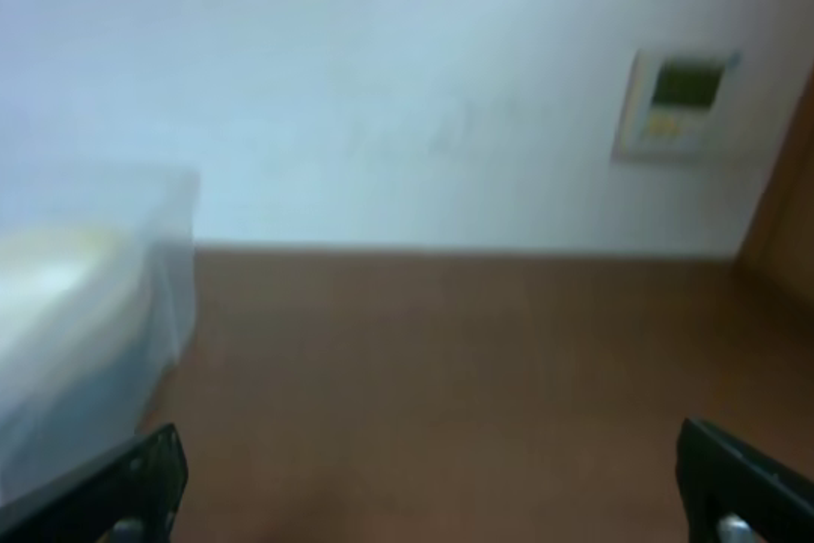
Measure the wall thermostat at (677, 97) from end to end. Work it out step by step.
Real size ≈ 12.0 cm
Edge pixels: (664, 155), (688, 54)
Apparent size = √((688 − 664)² + (155 − 54)²) = 104 px
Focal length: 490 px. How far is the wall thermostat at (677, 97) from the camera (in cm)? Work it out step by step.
Depth = focal length × real size / apparent size = 490 × 12.0 / 104 = 56.5 cm
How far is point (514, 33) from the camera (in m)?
0.546
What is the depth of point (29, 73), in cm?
50.9
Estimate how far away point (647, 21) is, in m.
0.554
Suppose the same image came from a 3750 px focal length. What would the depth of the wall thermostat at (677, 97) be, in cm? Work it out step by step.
Depth = focal length × real size / apparent size = 3750 × 12.0 / 104 = 432.7 cm
